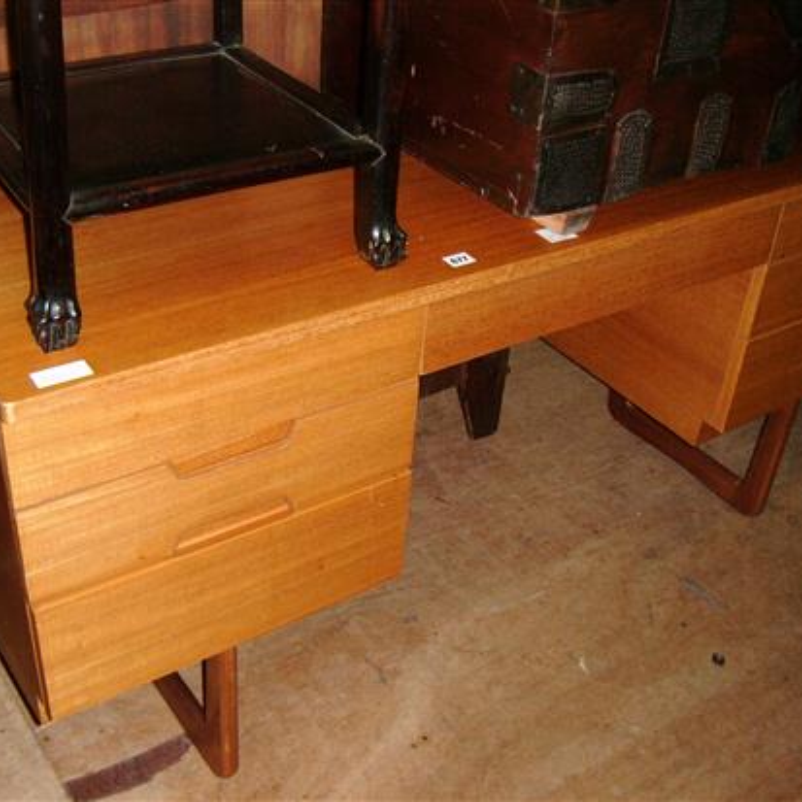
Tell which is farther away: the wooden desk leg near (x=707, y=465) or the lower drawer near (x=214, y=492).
the wooden desk leg

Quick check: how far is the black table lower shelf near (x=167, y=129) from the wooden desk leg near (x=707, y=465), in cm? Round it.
117 centimetres

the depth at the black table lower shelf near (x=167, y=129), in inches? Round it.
71 inches

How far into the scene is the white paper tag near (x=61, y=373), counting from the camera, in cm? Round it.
163 centimetres

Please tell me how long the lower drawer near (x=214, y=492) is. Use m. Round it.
0.41 metres

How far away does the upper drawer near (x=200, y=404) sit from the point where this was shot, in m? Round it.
1.71 metres

